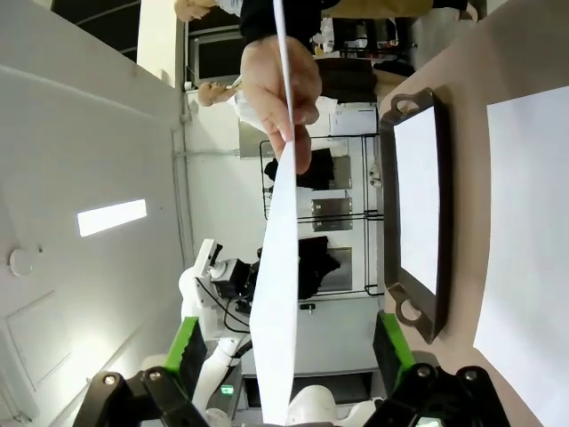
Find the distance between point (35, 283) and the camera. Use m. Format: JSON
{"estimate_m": 1.56}

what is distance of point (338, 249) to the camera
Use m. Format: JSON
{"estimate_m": 5.01}

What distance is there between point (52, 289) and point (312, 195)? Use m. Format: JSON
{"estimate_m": 3.72}

